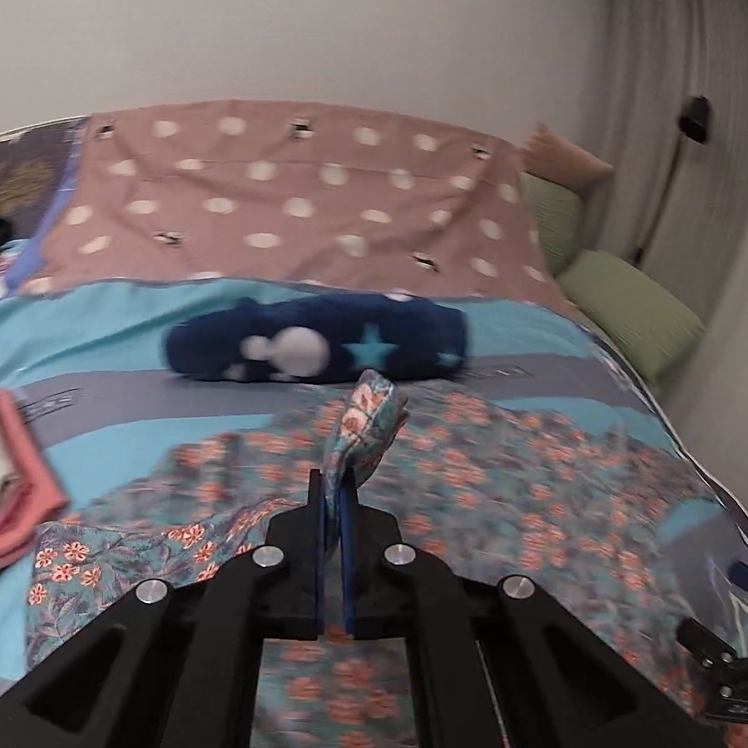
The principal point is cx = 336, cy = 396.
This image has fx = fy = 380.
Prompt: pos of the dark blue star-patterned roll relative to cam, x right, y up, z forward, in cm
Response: [-0.6, 4.8, 40.5]

